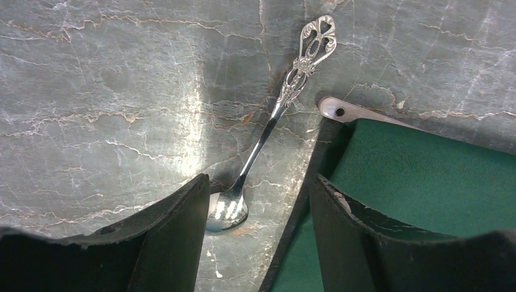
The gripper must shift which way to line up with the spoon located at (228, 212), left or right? Left.
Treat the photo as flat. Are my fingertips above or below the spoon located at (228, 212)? Above.
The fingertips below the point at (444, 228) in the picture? No.
